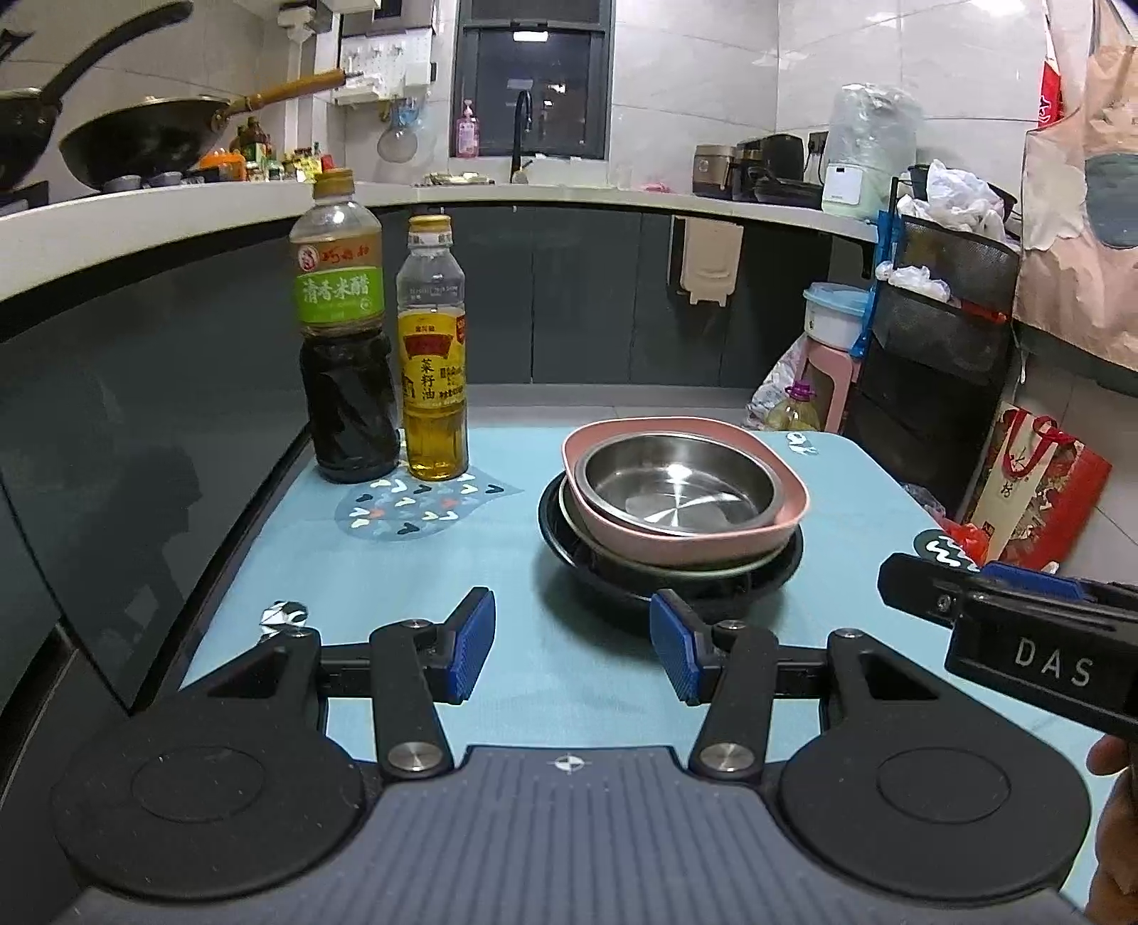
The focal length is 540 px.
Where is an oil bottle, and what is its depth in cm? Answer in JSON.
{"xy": [428, 284], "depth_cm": 36.3}
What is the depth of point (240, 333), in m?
0.51
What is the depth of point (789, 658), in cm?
9.1
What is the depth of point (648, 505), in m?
0.32
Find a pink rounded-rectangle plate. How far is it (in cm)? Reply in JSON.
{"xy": [641, 547], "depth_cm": 26.2}
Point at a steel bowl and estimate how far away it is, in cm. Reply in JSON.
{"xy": [658, 483], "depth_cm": 34.3}
